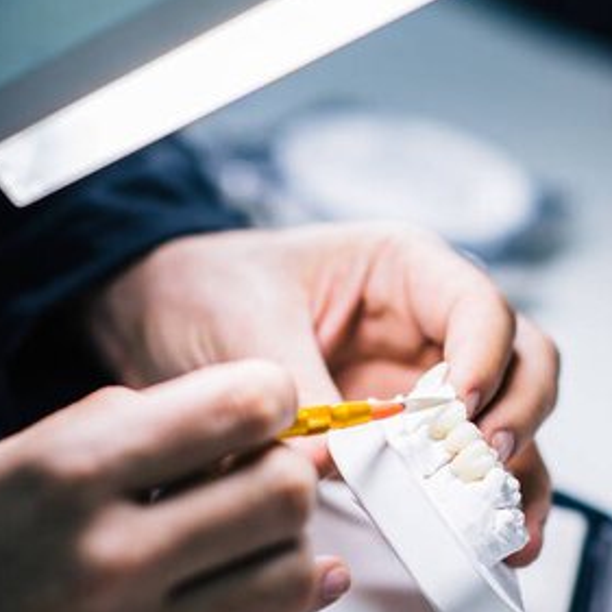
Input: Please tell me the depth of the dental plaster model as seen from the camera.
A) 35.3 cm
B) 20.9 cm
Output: A)
